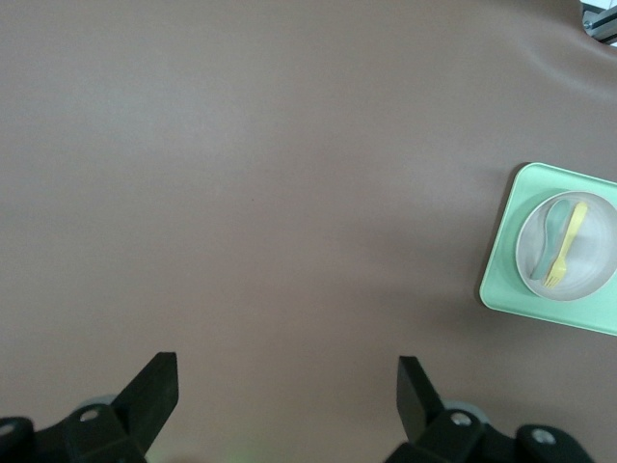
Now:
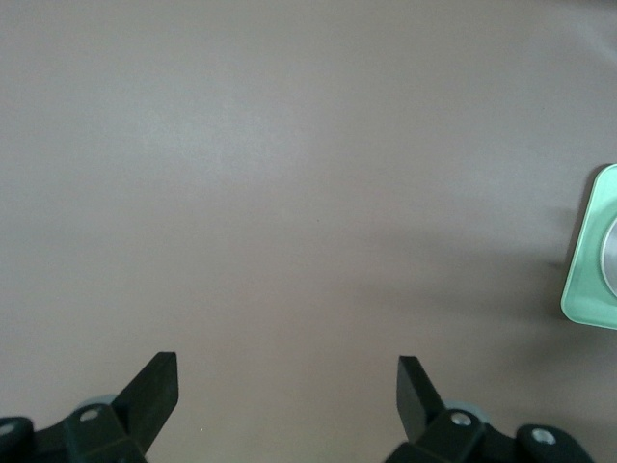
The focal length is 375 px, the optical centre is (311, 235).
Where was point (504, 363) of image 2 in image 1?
[426, 346]
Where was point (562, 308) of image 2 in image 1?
[481, 296]
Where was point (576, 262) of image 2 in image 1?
[494, 255]
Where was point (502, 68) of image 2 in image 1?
[439, 62]
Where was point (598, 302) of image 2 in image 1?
[512, 291]
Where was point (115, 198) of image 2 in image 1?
[32, 163]
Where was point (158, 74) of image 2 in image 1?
[85, 31]
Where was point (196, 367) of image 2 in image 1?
[119, 346]
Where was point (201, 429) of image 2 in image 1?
hidden
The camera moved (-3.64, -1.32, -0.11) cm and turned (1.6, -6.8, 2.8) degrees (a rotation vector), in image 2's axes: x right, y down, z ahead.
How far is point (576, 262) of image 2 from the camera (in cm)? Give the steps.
Same point in image 1: (494, 255)
Lens distortion: small
Corrected for the turn = (494, 255) rotated by (-1.6, 6.8, -2.8) degrees = (554, 257)
Parallax in x = 554 - 576 = -22 px
Pixels from centre = 554 - 311 = 243 px
Depth = (focal length × move right - pixels from centre × move ahead) / parallax = (375 × (-3.64) - 243 × (-0.11)) / (-22) = (-1365 - (-26.73)) / (-22) = -1338.27 / (-22) = 60.8 cm
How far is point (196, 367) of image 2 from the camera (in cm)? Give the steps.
Same point in image 1: (119, 346)
Lens distortion: small
Corrected for the turn = (119, 346) rotated by (-1.6, 6.8, -2.8) degrees = (176, 359)
Parallax in x = 176 - 196 = -20 px
Pixels from centre = 176 - 311 = -135 px
Depth = (focal length × move right - pixels from centre × move ahead) / parallax = (375 × (-3.64) - (-135) × (-0.11)) / (-20) = (-1365 - 14.85) / (-20) = -1379.85 / (-20) = 69.0 cm
